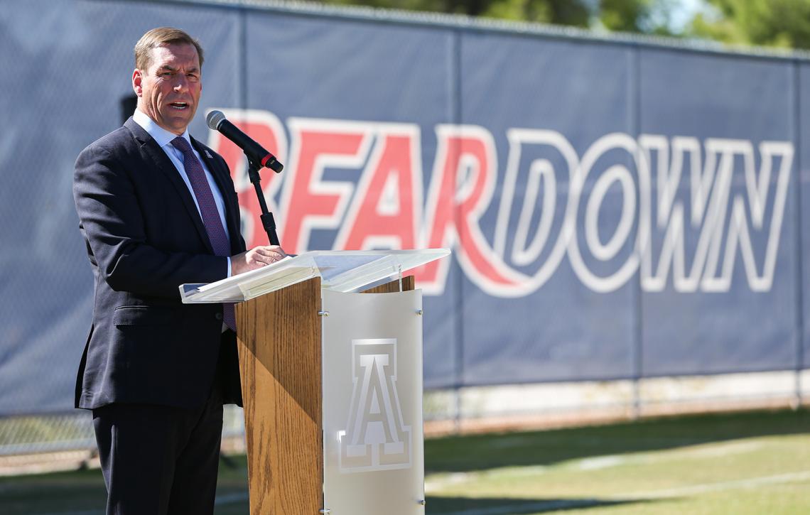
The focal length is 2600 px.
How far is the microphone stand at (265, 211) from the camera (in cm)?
738.3
